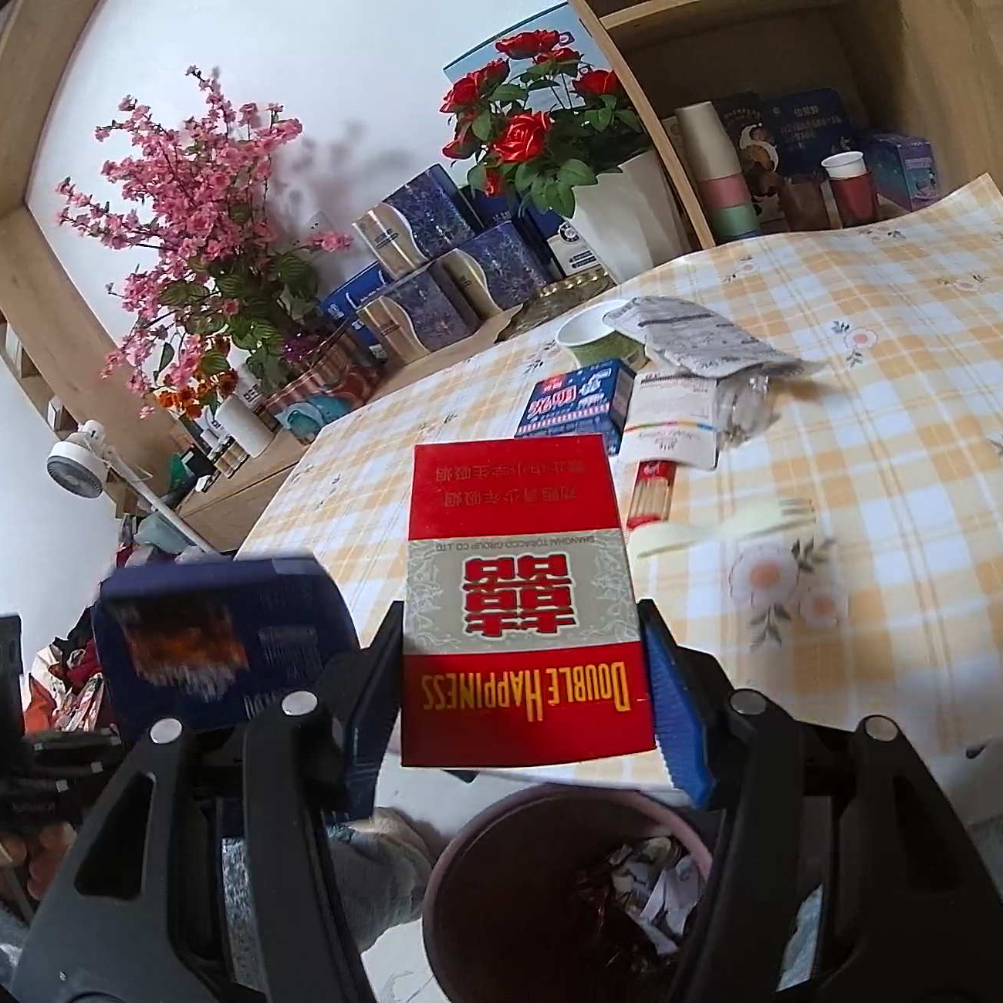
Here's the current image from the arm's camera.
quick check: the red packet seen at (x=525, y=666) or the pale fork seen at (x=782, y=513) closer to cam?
The red packet

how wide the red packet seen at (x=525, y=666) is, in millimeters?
~55 millimeters

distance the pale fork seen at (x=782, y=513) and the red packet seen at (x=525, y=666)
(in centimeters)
~20.9 centimeters

